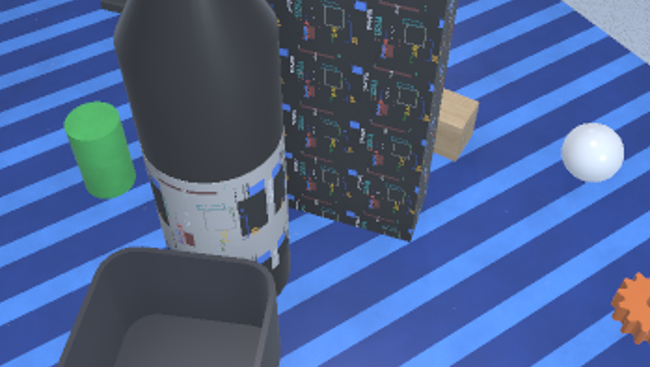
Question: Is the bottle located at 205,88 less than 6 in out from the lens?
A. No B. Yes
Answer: A

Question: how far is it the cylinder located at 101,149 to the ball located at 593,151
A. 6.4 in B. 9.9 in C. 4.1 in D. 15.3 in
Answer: D

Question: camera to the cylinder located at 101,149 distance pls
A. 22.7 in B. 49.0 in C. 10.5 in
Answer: A

